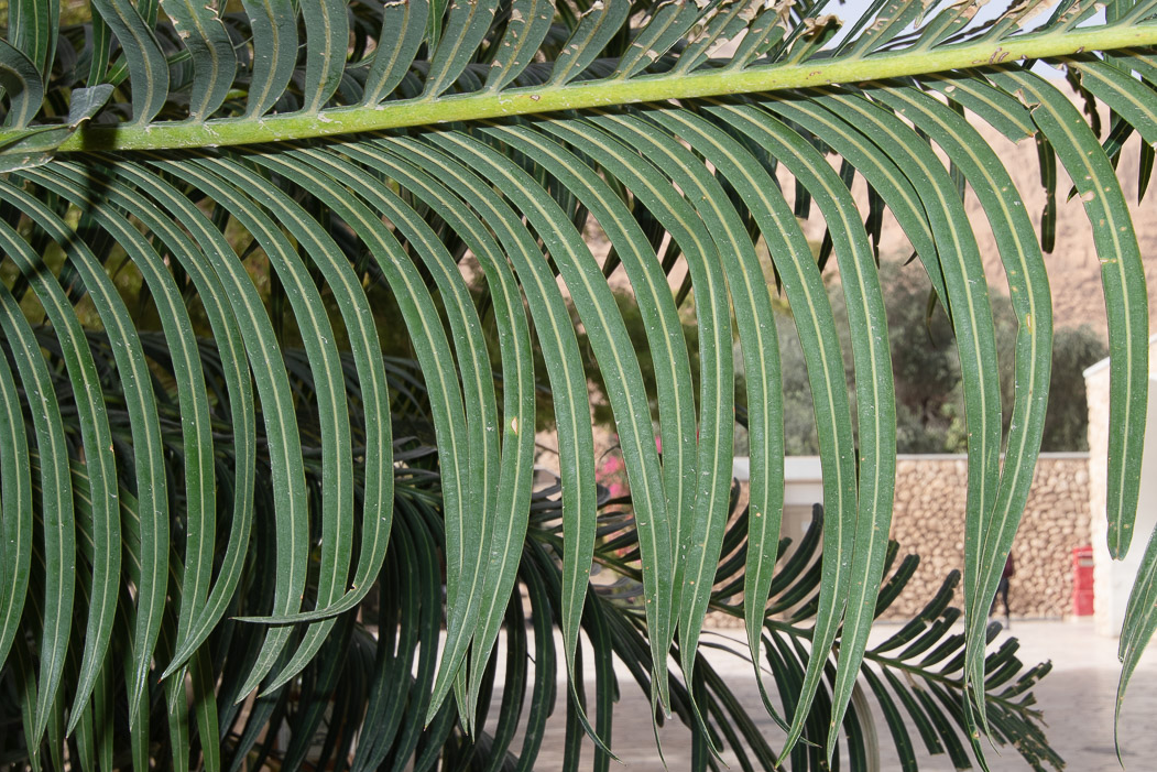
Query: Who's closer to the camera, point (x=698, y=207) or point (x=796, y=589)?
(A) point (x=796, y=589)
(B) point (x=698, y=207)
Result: B
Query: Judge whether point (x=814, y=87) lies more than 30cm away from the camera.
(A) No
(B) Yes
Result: B
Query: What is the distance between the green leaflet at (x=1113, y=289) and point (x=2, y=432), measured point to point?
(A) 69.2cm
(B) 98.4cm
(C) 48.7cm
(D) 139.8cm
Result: C
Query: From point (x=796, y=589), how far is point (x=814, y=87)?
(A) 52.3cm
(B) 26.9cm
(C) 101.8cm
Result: B
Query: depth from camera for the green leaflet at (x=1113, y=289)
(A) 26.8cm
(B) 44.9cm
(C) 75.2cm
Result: C
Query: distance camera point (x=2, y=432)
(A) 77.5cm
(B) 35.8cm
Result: A
